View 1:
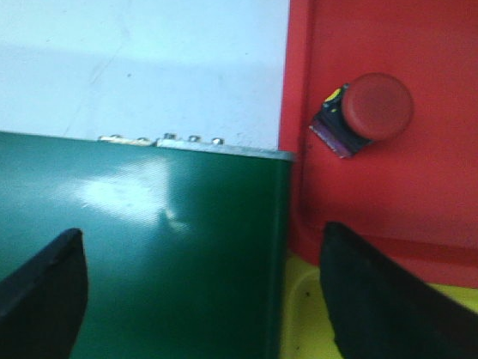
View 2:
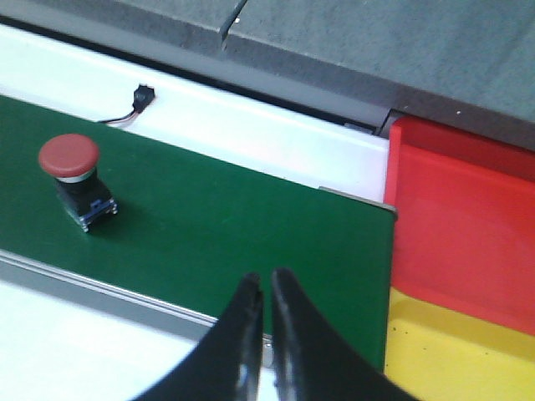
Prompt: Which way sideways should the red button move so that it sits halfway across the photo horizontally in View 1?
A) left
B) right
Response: A

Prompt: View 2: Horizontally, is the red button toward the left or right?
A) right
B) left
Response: B

